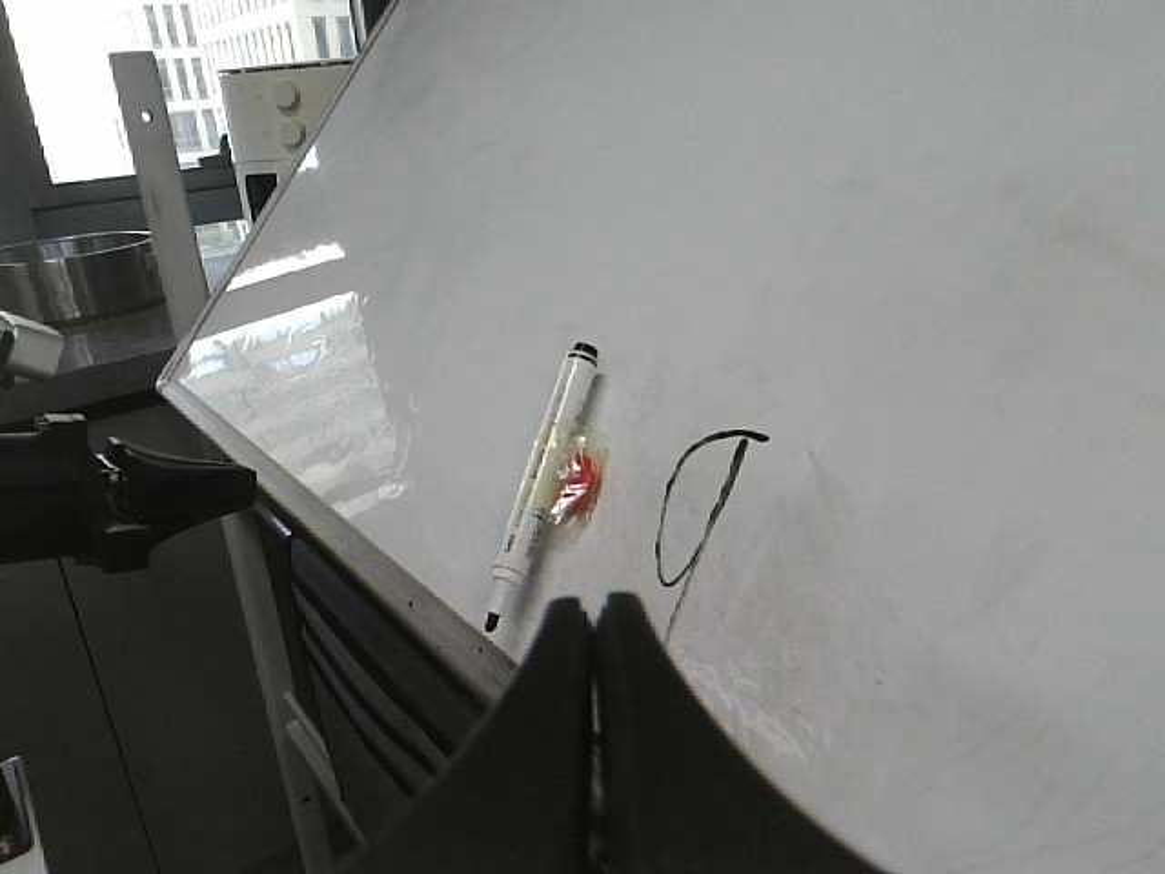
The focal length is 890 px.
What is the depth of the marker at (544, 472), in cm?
40.4
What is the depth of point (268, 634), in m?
1.046
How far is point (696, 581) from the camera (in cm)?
33.9
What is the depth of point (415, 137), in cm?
69.9
